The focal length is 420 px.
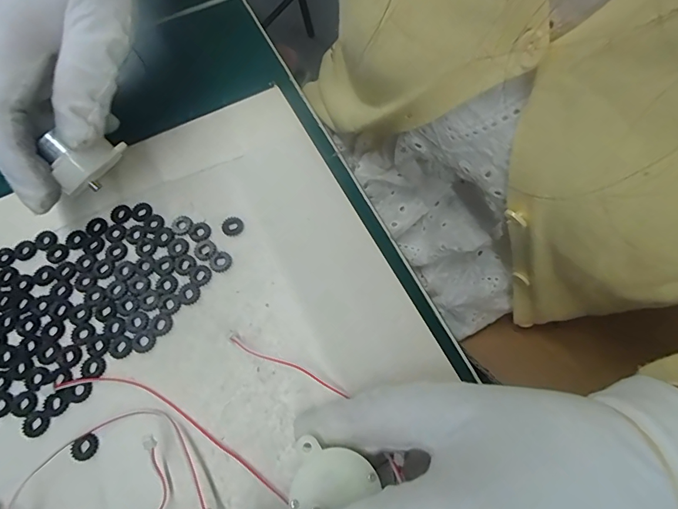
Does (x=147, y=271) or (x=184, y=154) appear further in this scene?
(x=184, y=154)

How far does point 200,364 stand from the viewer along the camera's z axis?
0.193 m

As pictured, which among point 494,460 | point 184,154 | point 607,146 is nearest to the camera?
point 494,460

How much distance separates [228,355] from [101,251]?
0.088 m

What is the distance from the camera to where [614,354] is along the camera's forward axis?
27.9cm

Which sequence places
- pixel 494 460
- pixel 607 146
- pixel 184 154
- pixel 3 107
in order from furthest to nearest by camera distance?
pixel 184 154
pixel 3 107
pixel 607 146
pixel 494 460

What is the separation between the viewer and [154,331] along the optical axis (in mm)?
198

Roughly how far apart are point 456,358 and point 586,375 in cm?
15.4

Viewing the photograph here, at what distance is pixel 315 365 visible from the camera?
187 millimetres

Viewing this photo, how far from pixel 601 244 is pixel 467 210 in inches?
4.98

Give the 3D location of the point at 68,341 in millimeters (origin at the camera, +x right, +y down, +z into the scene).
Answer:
(-126, 40, 197)

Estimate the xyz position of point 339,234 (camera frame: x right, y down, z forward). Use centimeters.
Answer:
(0.0, -1.0, 21.8)

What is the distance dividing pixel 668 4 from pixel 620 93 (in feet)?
0.089

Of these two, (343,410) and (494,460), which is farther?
(343,410)

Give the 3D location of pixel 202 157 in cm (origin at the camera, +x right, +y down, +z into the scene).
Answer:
(-7.8, -5.5, 24.1)

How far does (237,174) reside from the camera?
0.234m

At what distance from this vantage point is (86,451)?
0.176 meters

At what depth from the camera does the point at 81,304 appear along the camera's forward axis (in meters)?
0.204

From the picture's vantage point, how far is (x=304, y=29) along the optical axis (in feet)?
4.133

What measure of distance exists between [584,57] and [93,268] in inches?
9.12

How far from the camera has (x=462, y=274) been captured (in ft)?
1.090

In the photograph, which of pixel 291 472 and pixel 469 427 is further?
pixel 291 472

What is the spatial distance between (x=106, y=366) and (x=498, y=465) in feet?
0.547
